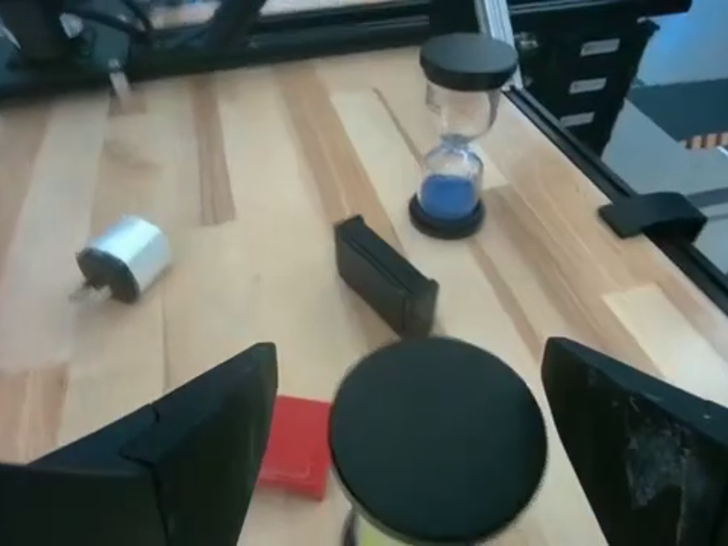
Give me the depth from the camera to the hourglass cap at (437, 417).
The hourglass cap at (437, 417) sits about 98 mm away.

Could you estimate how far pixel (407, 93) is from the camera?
Estimated at 411 mm.

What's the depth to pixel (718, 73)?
Close to 2227 mm.

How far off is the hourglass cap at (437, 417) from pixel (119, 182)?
It comes to 308 mm.

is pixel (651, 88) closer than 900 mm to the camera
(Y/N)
N.

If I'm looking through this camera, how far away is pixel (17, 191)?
The depth is 327 mm.

